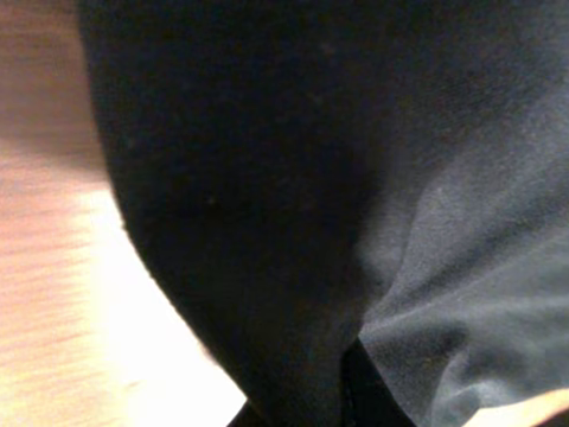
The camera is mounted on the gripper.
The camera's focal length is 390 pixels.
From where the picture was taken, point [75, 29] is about 64 millimeters away.
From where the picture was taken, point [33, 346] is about 102 millimeters away.
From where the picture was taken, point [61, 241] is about 87 millimeters away.
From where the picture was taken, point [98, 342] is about 108 millimeters away.
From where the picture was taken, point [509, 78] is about 95 millimeters away.
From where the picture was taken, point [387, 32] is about 76 millimeters away.
